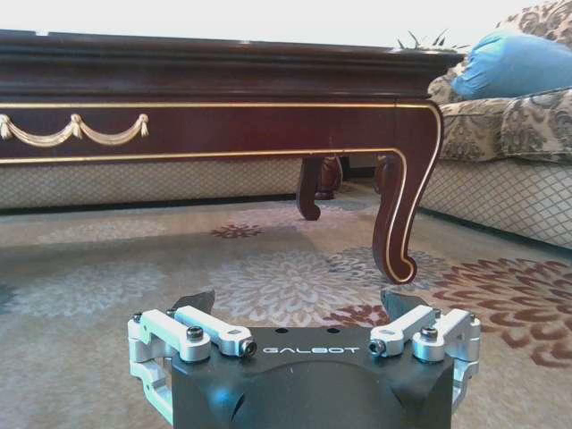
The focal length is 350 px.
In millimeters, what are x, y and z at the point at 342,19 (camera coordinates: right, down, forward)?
(480, -1555, 2720)

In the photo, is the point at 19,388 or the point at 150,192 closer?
the point at 19,388

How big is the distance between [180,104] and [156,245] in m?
0.667

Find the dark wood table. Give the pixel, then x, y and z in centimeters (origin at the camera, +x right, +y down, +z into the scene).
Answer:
(215,117), at (-12.2, -18.6, 65.0)

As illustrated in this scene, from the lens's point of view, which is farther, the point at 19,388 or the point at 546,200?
the point at 546,200

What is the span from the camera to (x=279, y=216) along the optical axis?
1.577 meters

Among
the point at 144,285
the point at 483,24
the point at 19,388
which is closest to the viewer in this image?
the point at 19,388

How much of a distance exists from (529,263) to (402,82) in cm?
64.5

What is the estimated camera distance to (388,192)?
0.800m

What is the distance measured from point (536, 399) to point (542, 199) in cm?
71.1

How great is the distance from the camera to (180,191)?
1.848 metres

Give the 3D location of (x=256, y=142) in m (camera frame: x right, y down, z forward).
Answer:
(-0.049, -0.145, 0.680)

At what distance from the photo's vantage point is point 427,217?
1503 mm

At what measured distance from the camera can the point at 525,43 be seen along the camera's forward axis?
1212 millimetres

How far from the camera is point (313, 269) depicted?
36.95 inches

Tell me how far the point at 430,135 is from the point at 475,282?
37.2 centimetres

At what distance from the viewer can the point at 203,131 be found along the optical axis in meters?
0.652

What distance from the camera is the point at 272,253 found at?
1071mm
